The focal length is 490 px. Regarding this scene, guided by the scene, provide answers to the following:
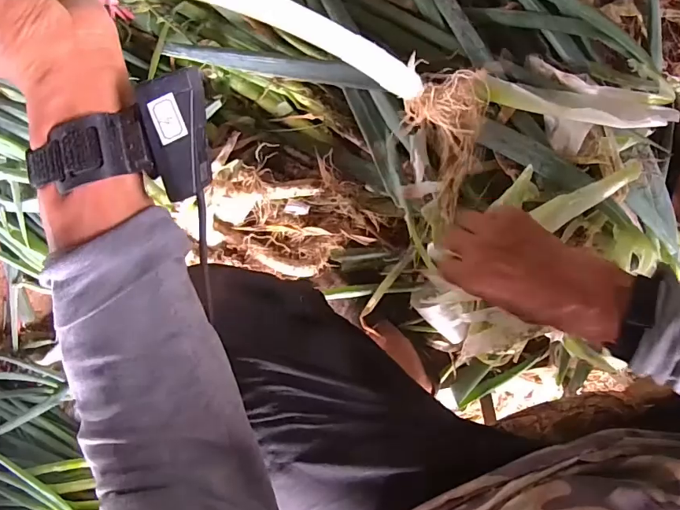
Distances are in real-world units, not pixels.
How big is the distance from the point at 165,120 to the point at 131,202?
0.05 m

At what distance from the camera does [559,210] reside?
498mm

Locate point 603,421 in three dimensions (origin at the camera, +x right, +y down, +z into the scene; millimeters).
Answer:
(266, 161, 416)

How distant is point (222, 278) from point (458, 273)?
194 millimetres

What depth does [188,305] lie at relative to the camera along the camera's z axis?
0.892 ft

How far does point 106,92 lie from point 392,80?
22.1 cm

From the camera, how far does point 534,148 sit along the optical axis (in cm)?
54.1

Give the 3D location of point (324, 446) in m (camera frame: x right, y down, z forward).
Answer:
(-0.012, 0.135, 0.325)

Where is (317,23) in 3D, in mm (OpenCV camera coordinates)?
(-20, -180, 343)

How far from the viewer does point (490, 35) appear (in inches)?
23.30

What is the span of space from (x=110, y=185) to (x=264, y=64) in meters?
0.42

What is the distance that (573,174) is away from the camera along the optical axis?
526 mm

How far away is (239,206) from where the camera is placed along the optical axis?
646 mm

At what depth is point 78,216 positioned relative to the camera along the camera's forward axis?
22.7cm

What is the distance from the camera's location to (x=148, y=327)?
245 mm

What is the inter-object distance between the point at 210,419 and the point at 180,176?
136mm

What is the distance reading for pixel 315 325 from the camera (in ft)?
1.23
